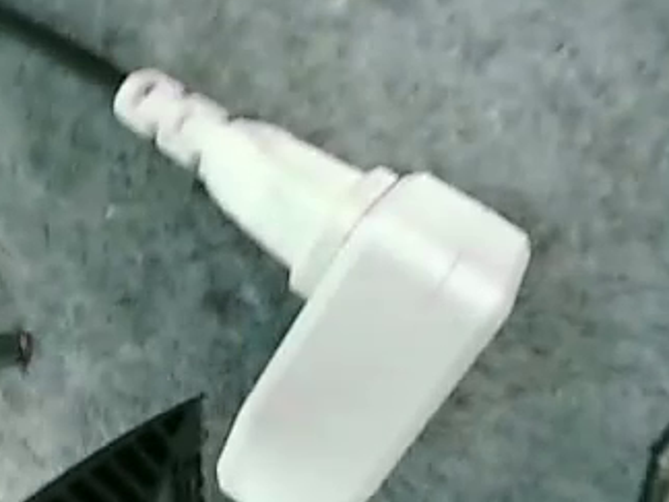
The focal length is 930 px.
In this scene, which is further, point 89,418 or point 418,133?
point 89,418

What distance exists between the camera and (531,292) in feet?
0.441

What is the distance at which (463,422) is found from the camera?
145 millimetres

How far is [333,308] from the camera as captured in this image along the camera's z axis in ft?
0.369

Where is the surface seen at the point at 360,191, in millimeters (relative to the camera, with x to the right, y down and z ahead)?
(3, -7, 117)

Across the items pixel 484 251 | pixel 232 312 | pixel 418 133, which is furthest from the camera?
pixel 232 312

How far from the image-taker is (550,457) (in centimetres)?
14.2

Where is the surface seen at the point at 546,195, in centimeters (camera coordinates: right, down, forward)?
(2.8, -0.7, 12.9)

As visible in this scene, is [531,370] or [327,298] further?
[531,370]

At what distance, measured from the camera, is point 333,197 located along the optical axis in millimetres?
116

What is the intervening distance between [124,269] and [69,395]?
3.1 centimetres

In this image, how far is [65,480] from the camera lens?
0.105 metres

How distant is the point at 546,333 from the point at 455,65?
0.131 feet

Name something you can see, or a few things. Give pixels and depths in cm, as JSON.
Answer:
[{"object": "white outlet socket", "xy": [374, 346], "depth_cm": 11.2}, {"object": "white plug", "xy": [250, 166], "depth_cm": 12.3}]

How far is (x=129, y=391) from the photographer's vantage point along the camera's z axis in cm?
16.6

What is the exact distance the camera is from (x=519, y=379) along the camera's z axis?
0.140 m

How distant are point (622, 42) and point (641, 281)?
3.2 cm

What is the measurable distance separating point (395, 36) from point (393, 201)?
29mm
